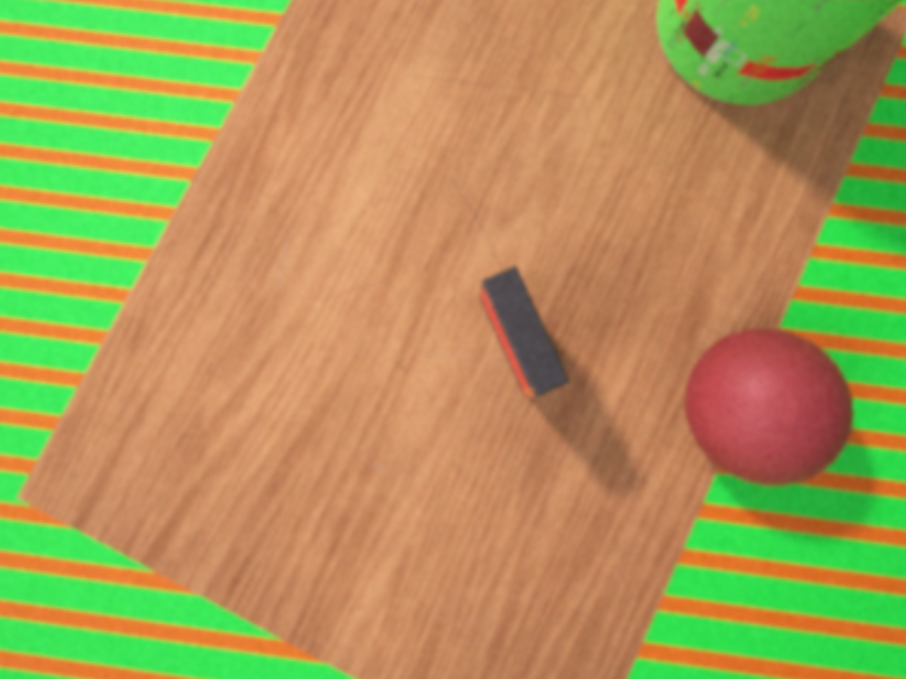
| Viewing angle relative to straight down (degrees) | 3 degrees |
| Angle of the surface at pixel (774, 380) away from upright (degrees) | 65 degrees |
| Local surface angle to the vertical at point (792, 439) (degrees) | 68 degrees |
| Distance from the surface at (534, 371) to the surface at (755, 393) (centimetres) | 7 cm |
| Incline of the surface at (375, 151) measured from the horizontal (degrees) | 0 degrees |
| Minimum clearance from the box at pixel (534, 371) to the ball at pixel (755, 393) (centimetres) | 5 cm |
